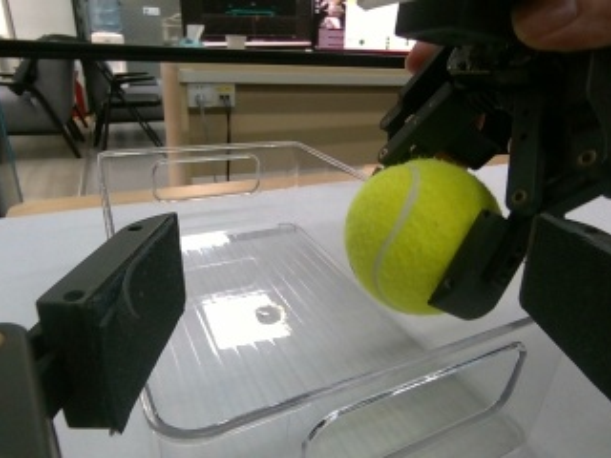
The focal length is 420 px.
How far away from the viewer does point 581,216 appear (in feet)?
1.531

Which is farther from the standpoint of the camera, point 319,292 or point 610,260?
point 319,292

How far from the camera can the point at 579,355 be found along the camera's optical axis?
81 millimetres

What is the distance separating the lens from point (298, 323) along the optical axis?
0.270 m

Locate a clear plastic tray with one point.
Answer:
(220,306)

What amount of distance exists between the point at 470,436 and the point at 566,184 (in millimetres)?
122

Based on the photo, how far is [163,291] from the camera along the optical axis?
8.9 centimetres

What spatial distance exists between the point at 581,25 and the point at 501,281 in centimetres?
8.3

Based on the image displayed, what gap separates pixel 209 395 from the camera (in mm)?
212

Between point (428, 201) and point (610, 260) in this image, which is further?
point (428, 201)

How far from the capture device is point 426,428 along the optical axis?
19.7 cm

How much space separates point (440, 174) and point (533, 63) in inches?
2.00

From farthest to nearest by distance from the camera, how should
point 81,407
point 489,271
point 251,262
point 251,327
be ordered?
point 251,262
point 251,327
point 489,271
point 81,407

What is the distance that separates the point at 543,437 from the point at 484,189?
0.414 ft

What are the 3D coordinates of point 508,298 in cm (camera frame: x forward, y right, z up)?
(30.2, 14.9, -5.1)

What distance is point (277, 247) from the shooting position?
1.194ft

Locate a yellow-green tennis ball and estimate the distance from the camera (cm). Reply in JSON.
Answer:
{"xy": [417, 233], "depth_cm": 15.2}

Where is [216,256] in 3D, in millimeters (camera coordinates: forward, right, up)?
(349, -74, -23)

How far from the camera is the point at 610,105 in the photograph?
130mm
